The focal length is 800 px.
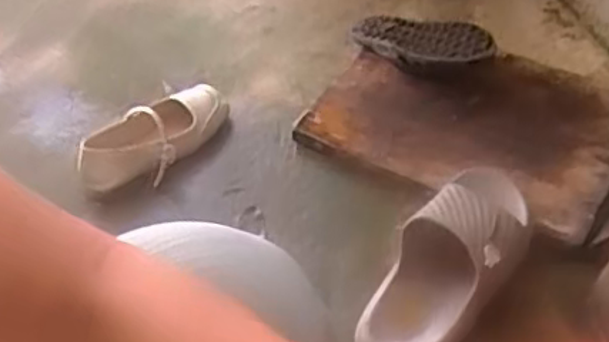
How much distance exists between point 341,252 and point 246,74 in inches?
12.17

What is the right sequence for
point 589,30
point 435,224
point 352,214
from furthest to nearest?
1. point 589,30
2. point 352,214
3. point 435,224

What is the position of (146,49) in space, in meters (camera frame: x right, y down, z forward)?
(-0.218, -0.168, 1.100)

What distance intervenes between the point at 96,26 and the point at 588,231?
2.317ft

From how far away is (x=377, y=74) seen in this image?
3.292ft

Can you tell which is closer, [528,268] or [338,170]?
[528,268]

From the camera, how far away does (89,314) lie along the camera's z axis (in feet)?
0.885

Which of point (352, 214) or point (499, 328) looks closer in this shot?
point (499, 328)

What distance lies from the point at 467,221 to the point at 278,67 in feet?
1.199

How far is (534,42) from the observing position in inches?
43.51

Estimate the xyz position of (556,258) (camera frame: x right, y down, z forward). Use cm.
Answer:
(26.7, 9.3, 85.3)

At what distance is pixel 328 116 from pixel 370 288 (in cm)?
23.0

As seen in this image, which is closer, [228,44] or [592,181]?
[592,181]

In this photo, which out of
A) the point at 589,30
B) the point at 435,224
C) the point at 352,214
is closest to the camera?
the point at 435,224

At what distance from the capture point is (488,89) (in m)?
0.982

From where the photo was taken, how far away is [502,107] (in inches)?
37.96

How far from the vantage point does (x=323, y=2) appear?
113.4cm

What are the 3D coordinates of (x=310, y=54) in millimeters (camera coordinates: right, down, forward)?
(7, -153, 1055)

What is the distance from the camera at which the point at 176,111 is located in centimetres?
94.7

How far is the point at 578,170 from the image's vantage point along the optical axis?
3.059 feet

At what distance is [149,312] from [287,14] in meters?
0.864

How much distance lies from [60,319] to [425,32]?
0.807 meters

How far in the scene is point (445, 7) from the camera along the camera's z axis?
3.713 ft
